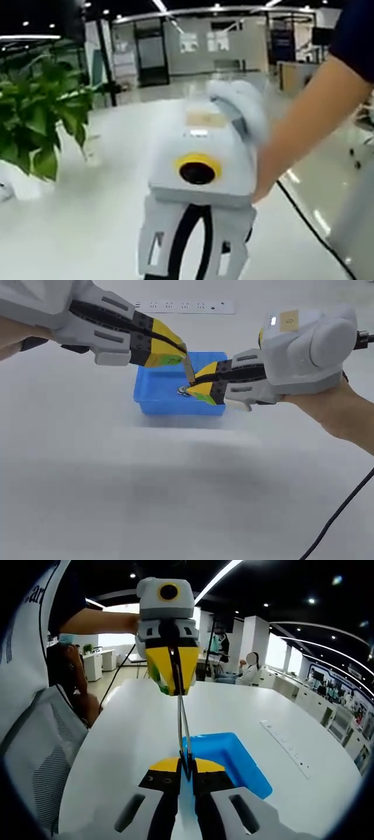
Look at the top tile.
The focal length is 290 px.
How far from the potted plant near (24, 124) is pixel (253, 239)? It comes to 19.3 inches.
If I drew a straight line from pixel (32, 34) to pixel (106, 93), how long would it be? It's about 162.8 inches.
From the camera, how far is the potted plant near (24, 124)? 20.4 inches.
